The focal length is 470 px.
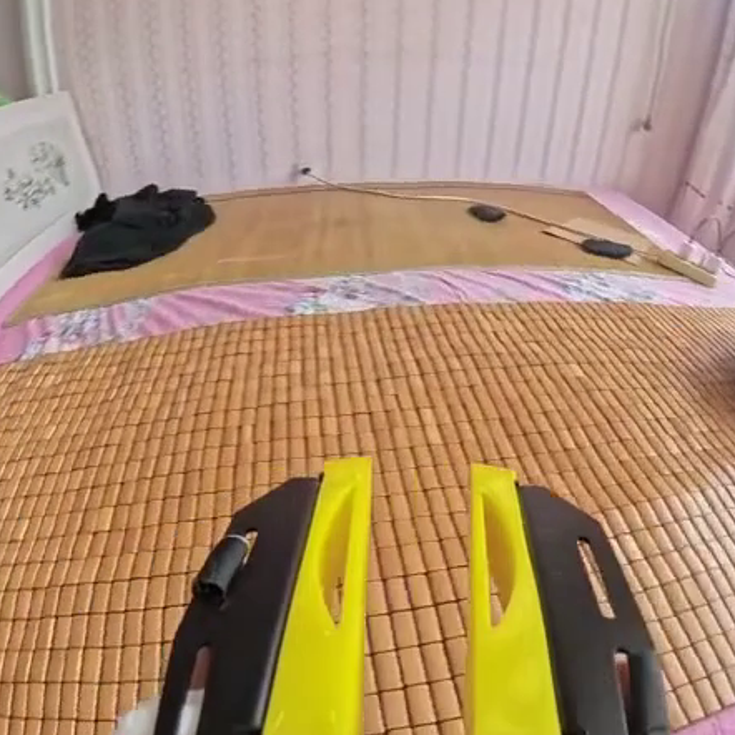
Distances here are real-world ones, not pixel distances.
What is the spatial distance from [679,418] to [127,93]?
6.411 ft

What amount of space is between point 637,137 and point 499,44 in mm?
718

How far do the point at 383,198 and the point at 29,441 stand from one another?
1261 mm

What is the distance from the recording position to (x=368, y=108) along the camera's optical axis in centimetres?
162.3

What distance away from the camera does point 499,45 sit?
1500 mm

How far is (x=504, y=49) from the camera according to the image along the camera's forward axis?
150.6 centimetres

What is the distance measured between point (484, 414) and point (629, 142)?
1.777 m

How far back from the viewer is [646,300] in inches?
37.13

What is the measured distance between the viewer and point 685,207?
172.9cm

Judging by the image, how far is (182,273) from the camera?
1097 mm

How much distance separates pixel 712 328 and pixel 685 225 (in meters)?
1.221

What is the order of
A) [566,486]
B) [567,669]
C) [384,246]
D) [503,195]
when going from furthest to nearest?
[503,195] → [384,246] → [566,486] → [567,669]

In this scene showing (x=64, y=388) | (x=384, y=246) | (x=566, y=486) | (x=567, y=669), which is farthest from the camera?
(x=384, y=246)

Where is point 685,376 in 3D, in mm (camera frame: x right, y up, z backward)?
(558, 5, -705)

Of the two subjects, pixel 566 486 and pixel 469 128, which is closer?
pixel 566 486

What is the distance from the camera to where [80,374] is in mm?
764

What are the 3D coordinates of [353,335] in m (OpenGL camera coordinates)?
(-0.025, 0.056, -0.812)

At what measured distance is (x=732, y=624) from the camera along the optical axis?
33.4 cm

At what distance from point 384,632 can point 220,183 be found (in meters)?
1.755

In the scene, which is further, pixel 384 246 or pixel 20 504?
pixel 384 246

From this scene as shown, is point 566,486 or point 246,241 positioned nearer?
point 566,486

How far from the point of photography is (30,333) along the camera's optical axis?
3.008 feet

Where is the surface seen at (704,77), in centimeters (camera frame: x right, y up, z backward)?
(135.9, 133.9, -148.8)
